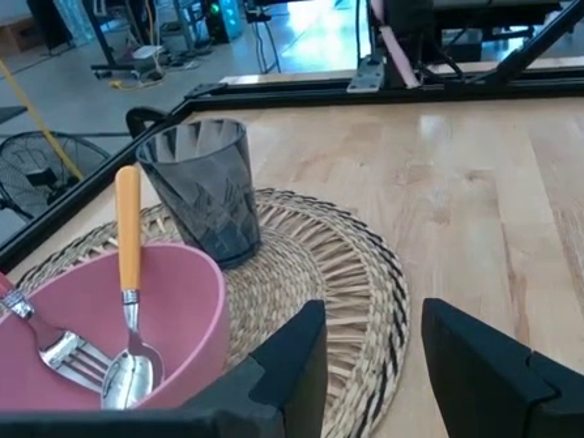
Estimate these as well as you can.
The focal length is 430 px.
Q1. Can you see if the red-handled fork is left of the fingertips?
A1. yes

Q2. I need the approach-axis distance from the fingertips to the orange handle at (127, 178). In m, please. Use a full sentence.
A2. The axial distance from the jaws to the orange handle is 0.211 m.

Q3. How far should the end effector advance along its axis to be level with the bowl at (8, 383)? In m, please. Use a full sentence.
A3. Ignoring sideways offset, the bowl is ahead of the fingertips along the approach axis by 0.111 m.

Q4. Would moving the gripper 0.1 m in its pointing direction leave it still before the cup?
A4. yes

